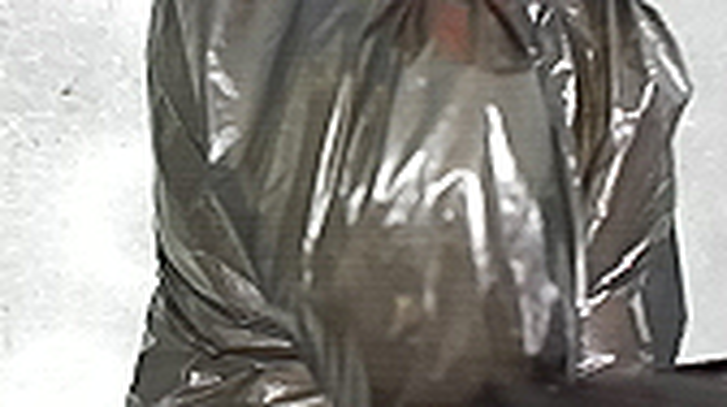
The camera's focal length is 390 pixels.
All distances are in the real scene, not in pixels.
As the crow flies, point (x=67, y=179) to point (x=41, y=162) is 37 mm.
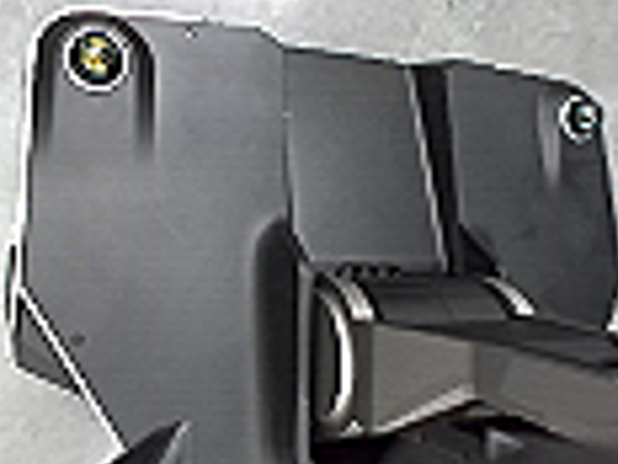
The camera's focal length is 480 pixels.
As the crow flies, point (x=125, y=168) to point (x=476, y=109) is 390 mm.
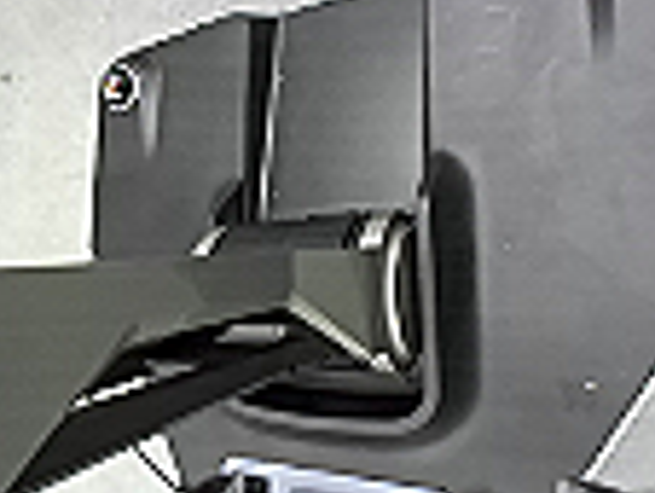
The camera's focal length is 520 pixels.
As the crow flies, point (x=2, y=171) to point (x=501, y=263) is 1166 mm.
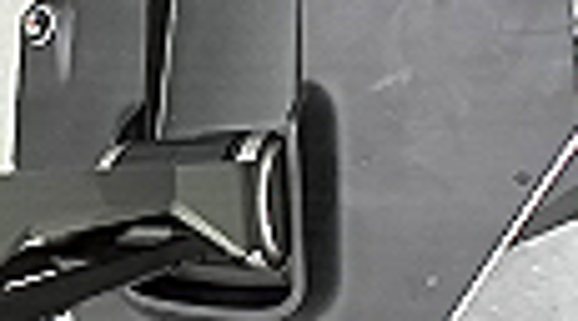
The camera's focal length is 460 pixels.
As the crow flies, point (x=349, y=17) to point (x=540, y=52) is 158 mm.
